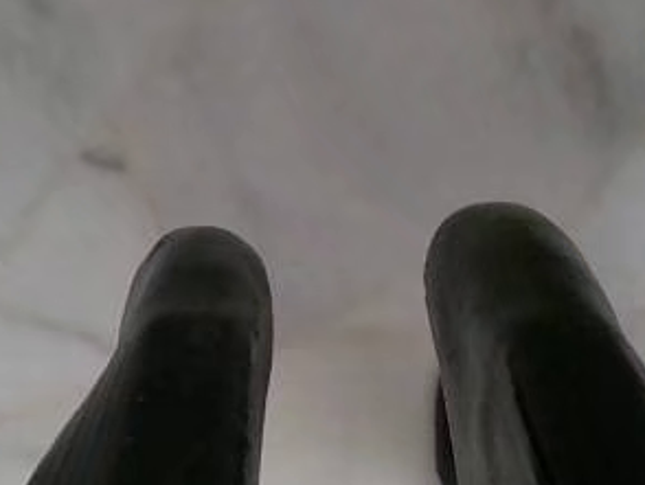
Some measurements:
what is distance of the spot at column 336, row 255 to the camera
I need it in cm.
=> 66.9 centimeters.
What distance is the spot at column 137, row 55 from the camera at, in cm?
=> 65.7 centimeters.
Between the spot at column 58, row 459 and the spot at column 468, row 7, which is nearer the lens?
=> The spot at column 58, row 459.
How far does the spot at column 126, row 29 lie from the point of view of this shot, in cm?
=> 65.6 centimeters.
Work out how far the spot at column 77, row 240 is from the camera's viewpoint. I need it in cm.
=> 65.5 centimeters.
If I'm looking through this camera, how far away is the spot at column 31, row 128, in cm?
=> 65.2 centimeters.
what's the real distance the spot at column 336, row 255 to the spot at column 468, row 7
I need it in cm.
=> 21.2 centimeters.
